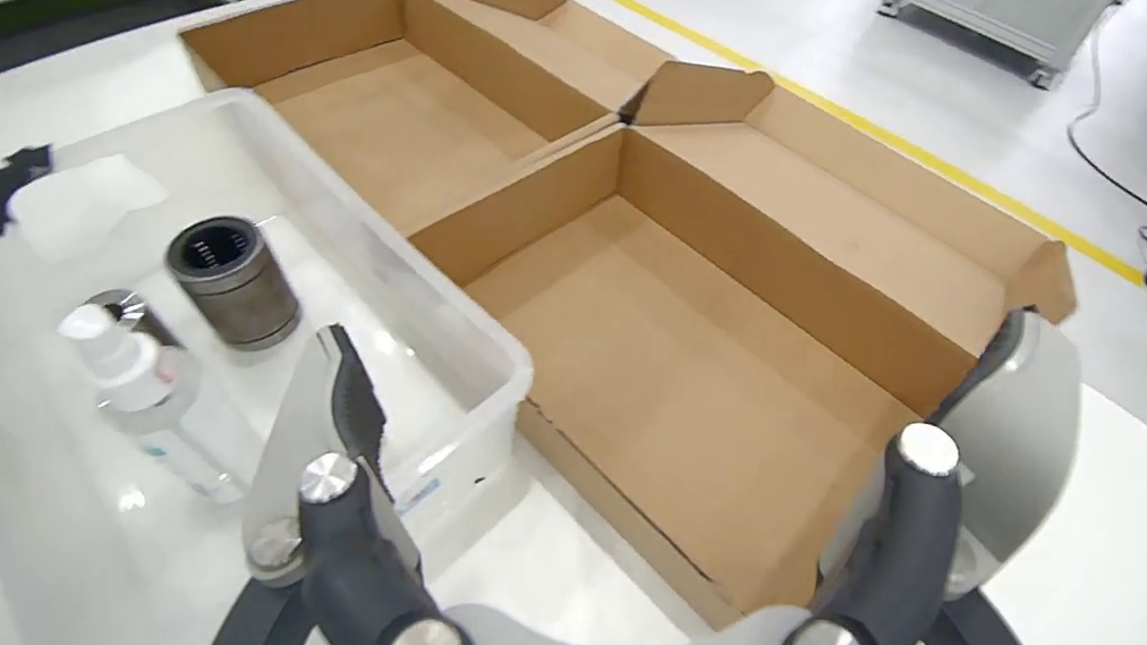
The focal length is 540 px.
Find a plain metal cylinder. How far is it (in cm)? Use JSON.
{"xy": [244, 323], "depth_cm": 31.9}
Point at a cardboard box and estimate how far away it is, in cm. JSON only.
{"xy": [732, 289], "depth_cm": 42.9}
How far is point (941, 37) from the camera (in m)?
2.828
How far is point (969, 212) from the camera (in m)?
0.509
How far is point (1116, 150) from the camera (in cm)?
221.8
